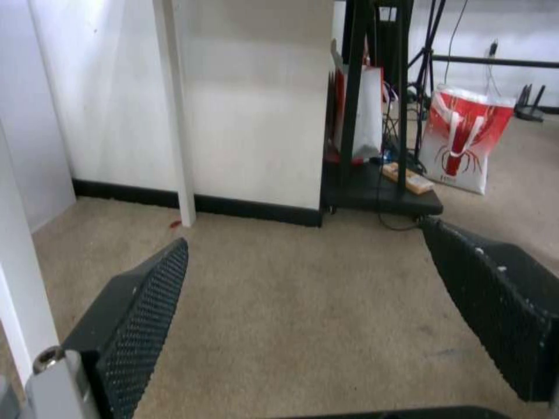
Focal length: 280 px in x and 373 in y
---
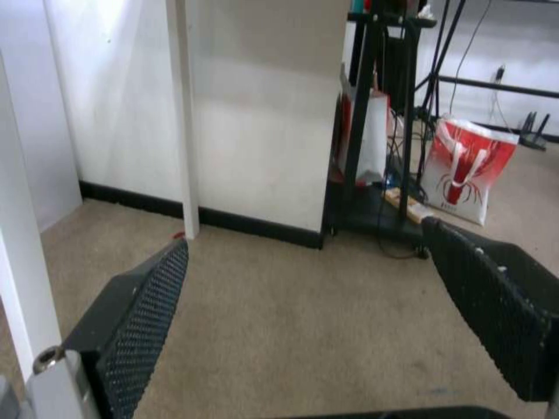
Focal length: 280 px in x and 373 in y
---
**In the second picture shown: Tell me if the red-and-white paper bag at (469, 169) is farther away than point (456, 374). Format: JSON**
{"value": true}

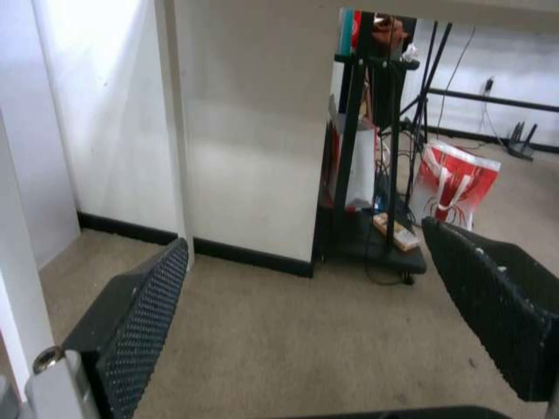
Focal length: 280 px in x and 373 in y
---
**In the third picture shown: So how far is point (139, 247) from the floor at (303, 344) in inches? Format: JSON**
{"value_in": 25.5}

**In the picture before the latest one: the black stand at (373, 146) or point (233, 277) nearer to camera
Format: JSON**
{"value": "point (233, 277)"}

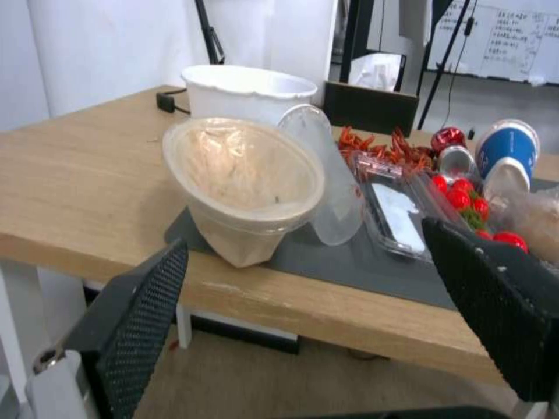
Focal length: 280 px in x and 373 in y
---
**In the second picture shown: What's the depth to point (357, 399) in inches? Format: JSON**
{"value_in": 23.0}

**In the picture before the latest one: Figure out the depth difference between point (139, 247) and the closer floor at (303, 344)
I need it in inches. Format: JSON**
{"value_in": 9.1}

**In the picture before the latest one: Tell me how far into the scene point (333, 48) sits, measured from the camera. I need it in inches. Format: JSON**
{"value_in": 29.2}

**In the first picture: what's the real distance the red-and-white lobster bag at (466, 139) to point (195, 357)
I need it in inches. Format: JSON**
{"value_in": 46.1}

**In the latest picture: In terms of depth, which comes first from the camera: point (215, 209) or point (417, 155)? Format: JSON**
{"value": "point (215, 209)"}

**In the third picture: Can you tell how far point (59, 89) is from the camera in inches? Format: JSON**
{"value_in": 34.9}

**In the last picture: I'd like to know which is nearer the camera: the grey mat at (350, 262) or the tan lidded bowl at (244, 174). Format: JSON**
{"value": "grey mat"}

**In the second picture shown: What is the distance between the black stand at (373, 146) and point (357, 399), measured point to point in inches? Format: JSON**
{"value_in": 26.5}

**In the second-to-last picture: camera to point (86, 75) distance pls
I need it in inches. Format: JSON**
{"value_in": 33.9}

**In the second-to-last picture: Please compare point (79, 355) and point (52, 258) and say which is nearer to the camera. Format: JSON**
{"value": "point (79, 355)"}

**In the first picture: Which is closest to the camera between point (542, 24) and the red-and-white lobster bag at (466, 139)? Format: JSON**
{"value": "red-and-white lobster bag at (466, 139)"}

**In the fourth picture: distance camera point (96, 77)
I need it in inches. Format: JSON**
{"value_in": 33.5}

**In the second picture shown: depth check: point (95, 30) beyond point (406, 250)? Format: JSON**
{"value": false}

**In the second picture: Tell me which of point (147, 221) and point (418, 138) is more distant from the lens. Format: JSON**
{"value": "point (418, 138)"}

